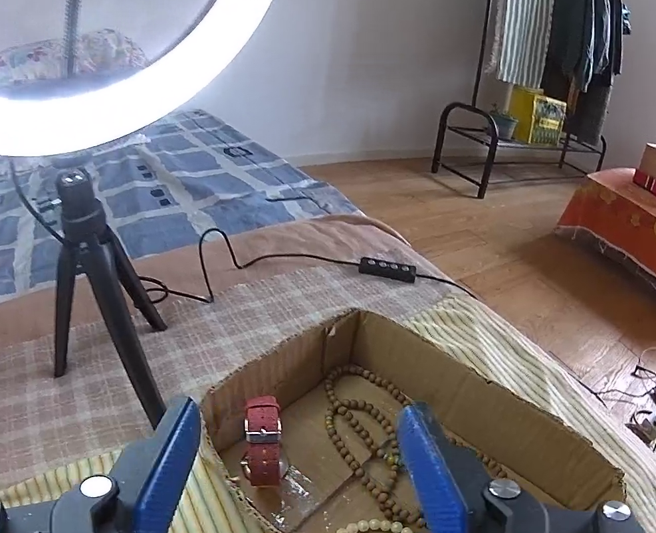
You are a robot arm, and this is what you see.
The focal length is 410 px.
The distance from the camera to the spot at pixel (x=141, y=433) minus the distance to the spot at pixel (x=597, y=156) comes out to -88.2 inches.
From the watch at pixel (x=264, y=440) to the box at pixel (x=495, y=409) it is 6.7 inches.
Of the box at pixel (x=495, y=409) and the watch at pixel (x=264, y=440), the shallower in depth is the watch.
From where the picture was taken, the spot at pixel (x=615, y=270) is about 53.4 inches away.
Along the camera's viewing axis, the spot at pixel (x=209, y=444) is 8.4 inches out.
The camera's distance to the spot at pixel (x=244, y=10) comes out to 8.4 inches.
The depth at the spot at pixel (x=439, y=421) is 12.1 inches.
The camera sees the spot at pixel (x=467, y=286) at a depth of 44.5 inches.
